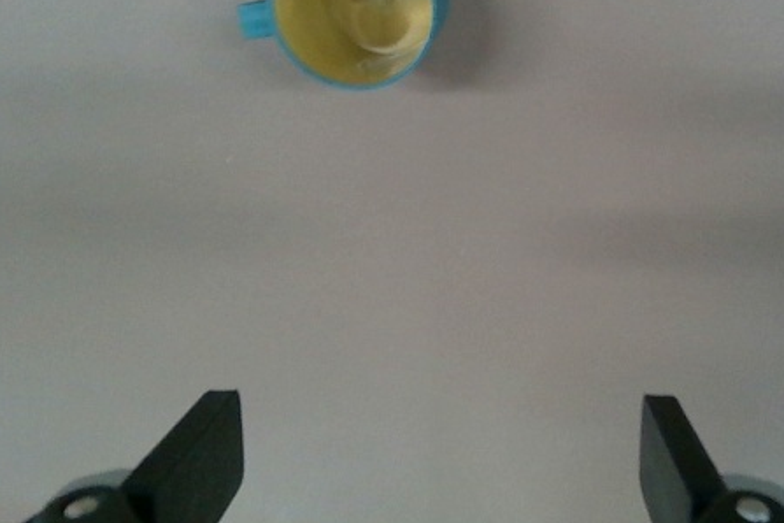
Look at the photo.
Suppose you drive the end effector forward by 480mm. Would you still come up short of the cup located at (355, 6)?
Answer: no
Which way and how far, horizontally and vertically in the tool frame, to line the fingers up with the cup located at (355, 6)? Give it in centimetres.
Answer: 7.3cm to the left, then 12.6cm up
